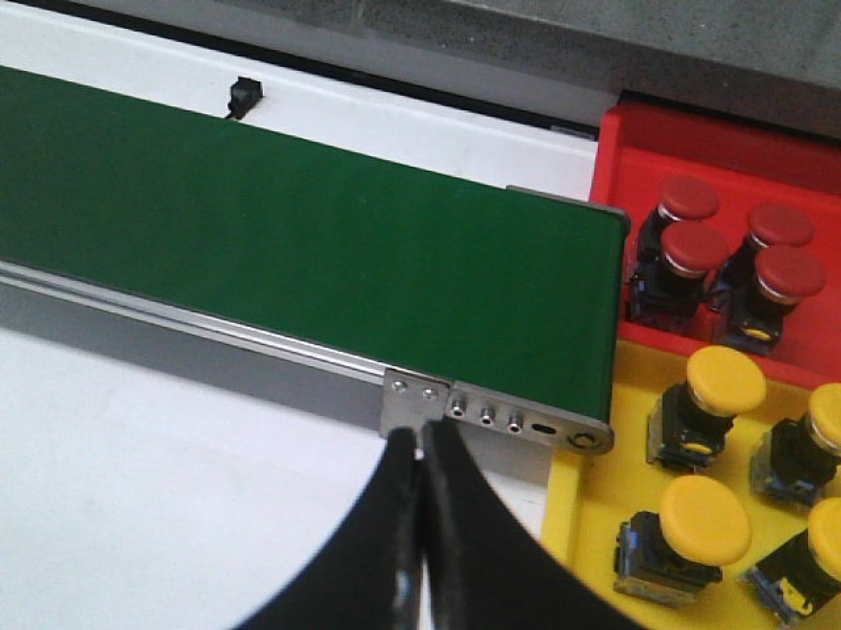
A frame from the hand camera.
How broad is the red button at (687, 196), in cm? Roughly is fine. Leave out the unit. 4
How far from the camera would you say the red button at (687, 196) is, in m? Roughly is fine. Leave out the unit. 0.40
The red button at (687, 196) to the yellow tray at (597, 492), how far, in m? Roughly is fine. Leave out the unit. 0.19
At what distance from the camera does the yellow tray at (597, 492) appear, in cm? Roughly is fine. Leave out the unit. 35
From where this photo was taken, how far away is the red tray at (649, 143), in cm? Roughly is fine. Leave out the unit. 55
